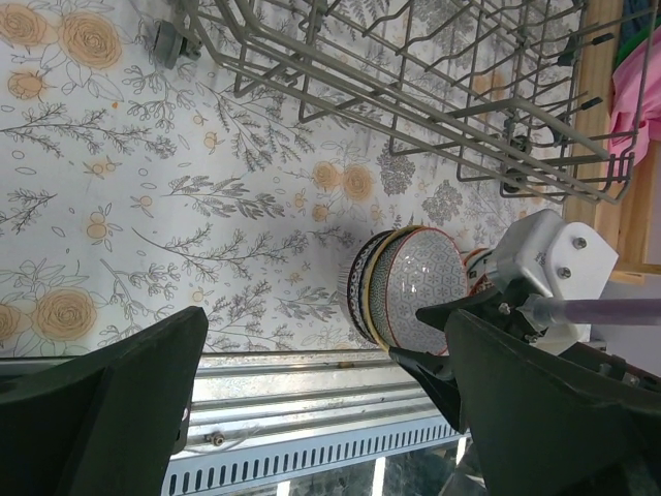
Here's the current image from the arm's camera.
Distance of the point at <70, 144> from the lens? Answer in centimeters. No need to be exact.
That's 29 cm.
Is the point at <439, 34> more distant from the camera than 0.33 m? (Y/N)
Y
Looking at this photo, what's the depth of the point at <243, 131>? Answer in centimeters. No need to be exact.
The camera is 36 cm from the point at <243, 131>.
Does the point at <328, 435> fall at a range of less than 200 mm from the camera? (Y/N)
N
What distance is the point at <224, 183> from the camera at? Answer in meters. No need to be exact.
0.35 m from the camera.
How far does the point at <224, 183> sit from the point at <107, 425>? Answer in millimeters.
They're about 291 mm apart.
